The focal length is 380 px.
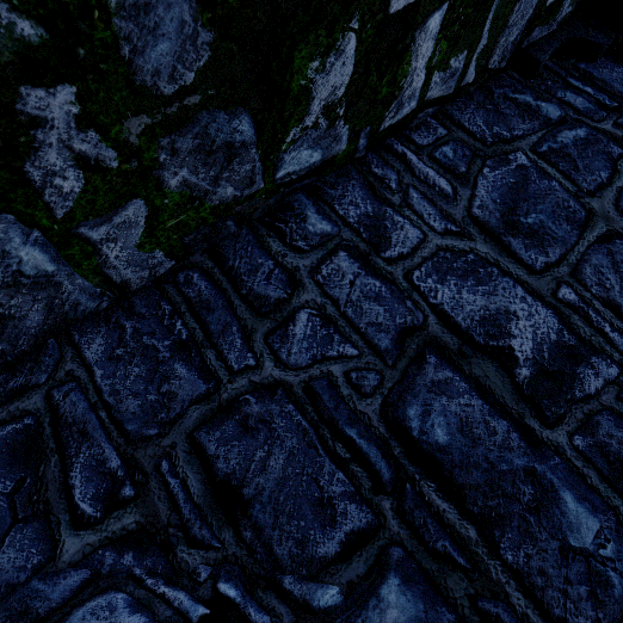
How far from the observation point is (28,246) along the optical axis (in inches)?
59.4

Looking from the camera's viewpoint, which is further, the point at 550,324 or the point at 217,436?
the point at 550,324

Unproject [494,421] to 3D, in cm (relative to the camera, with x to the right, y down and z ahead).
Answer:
(90, 54, 192)

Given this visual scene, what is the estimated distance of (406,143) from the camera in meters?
2.67

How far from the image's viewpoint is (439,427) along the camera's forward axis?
6.24 feet

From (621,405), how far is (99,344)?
8.88 feet

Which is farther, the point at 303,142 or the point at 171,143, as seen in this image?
the point at 303,142

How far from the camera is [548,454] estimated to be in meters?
1.87

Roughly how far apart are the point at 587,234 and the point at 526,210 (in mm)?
384

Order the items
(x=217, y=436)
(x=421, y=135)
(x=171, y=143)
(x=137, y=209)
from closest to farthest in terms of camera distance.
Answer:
(x=171, y=143) < (x=137, y=209) < (x=217, y=436) < (x=421, y=135)

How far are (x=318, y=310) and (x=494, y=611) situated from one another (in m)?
1.51

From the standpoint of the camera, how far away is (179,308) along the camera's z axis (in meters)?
2.11

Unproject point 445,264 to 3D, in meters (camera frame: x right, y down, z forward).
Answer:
(0.80, -0.28, 2.28)

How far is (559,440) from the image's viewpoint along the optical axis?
1.90 meters

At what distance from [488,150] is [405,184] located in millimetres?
700

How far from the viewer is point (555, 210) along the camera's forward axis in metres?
2.47

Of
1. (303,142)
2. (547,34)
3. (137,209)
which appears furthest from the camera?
(547,34)

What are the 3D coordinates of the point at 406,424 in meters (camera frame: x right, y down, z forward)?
(0.46, 0.55, 1.90)

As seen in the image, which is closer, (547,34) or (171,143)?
(171,143)

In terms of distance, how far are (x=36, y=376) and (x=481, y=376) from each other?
228 centimetres

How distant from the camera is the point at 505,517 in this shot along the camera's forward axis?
176 centimetres

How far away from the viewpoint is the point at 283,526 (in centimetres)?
171

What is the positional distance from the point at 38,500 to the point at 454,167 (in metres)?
2.98
